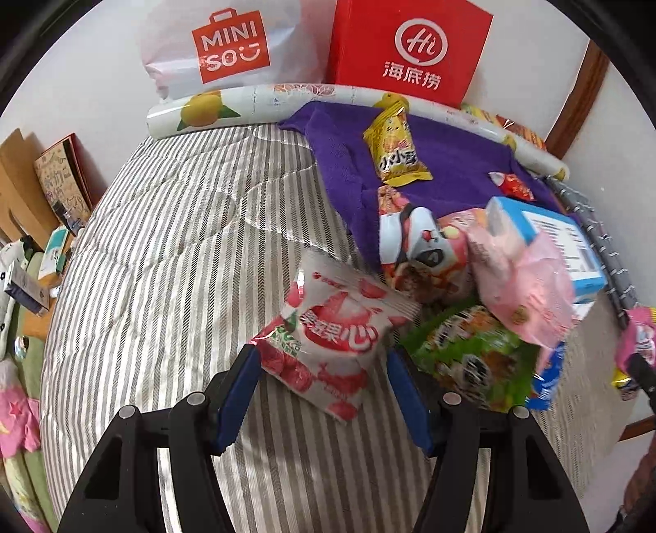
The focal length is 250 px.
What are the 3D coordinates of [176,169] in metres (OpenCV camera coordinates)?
(-0.157, -0.123, 0.215)

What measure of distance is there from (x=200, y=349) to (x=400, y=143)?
9.11 inches

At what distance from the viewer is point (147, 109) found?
0.309 meters

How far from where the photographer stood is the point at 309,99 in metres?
0.247

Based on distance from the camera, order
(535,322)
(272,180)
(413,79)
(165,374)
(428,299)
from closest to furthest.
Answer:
(535,322), (165,374), (428,299), (272,180), (413,79)

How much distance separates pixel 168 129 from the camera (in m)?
0.234

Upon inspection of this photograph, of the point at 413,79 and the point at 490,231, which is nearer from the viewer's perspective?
the point at 490,231

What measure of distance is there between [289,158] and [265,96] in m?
0.106

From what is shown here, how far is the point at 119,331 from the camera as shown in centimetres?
12.3

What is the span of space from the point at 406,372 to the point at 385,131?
215 mm

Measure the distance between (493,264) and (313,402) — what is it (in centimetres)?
12.1

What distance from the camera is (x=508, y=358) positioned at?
81 mm

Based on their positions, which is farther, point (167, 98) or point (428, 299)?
point (167, 98)

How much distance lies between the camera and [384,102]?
261 millimetres

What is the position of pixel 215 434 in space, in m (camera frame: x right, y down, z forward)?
(-0.032, 0.045, 0.061)

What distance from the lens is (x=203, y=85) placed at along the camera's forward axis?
21.8 centimetres

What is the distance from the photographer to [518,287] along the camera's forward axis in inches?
3.61
